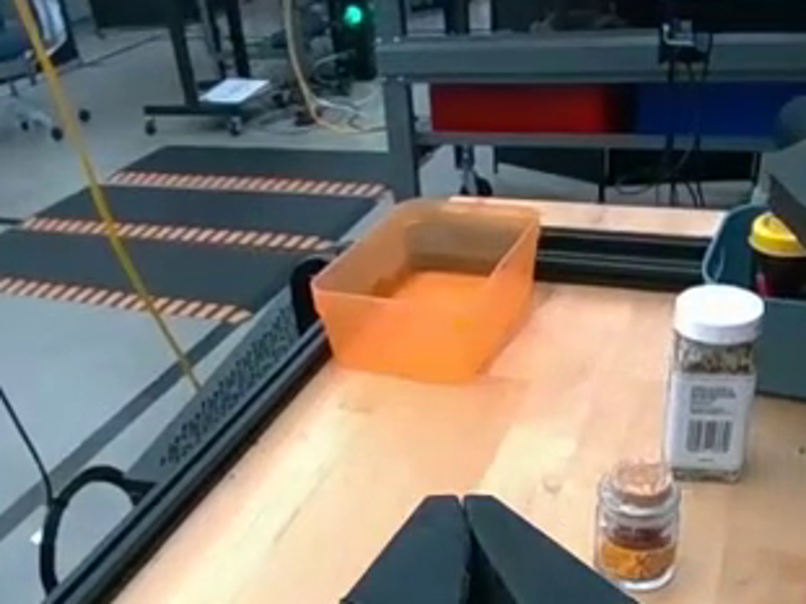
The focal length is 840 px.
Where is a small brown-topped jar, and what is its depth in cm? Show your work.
Location: (638, 506)
Opposite edges: (596, 522), (676, 526)
Span in pixels = √((676 - 596)² + (526 - 522)²) = 80 px
Physical span ≈ 3.8 cm
Distance = focal length · physical span / span in pixels = 840 · 3.8 / 80 = 39.9 cm
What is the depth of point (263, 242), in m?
3.079
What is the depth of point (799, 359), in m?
0.504
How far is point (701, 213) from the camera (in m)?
0.799
